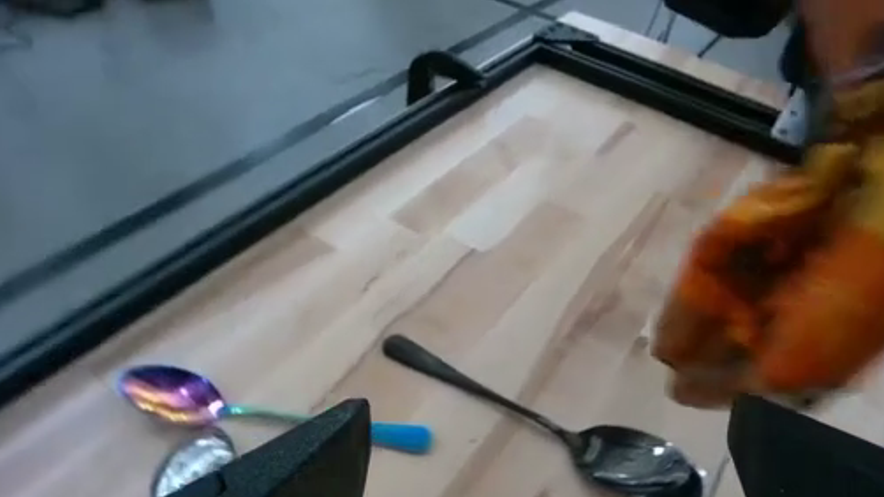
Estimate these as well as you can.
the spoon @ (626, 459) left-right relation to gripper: Right
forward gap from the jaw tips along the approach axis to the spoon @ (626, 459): 18 cm
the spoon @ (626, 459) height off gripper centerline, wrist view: 13 cm down
